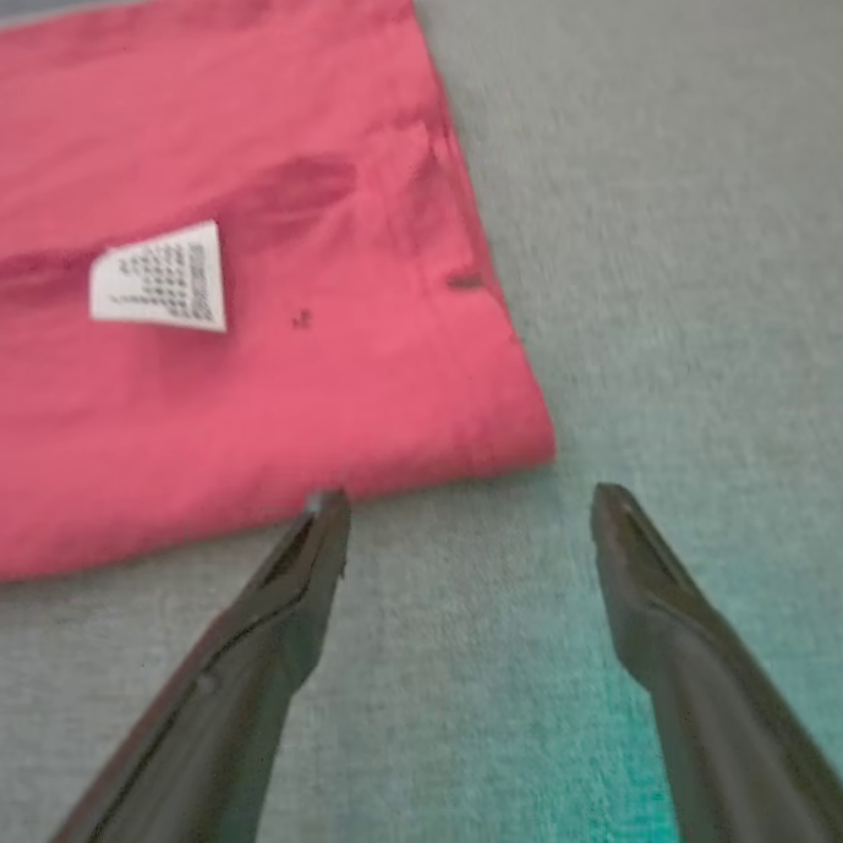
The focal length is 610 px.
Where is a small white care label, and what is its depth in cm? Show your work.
Position in the image: (155, 278)
Edges: (90, 287), (221, 276)
Apparent size = sqrt((221 - 90)**2 + (287 - 276)**2) = 131 px
Real size ~ 2.7 cm
Depth = focal length * real size / apparent size = 610 * 2.7 / 131 = 12.6 cm
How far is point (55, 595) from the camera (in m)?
0.118
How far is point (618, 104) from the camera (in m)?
0.200
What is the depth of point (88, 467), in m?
0.123
